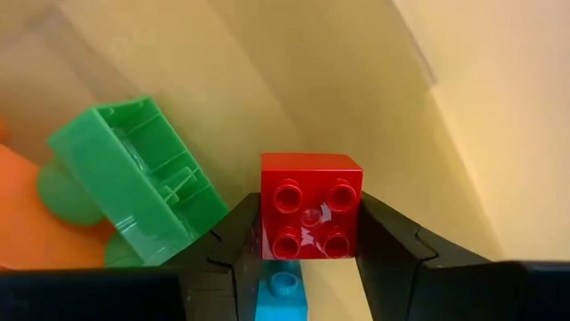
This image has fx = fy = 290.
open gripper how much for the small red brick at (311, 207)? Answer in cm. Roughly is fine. 3
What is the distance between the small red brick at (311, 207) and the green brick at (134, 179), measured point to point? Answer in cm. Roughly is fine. 5
